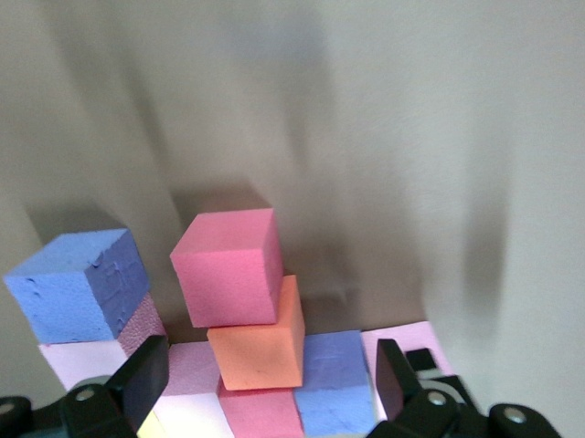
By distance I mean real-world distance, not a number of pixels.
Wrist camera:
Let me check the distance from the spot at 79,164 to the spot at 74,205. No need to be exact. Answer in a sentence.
The direct distance between the spot at 79,164 and the spot at 74,205 works out to 0.04 meters.
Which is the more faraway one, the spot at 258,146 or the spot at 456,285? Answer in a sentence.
Of the pair the spot at 258,146 and the spot at 456,285, the one farther out is the spot at 456,285.
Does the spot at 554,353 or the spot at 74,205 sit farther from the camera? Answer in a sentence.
Comparing how far the spot at 554,353 and the spot at 74,205 are from the camera, the farther is the spot at 554,353.
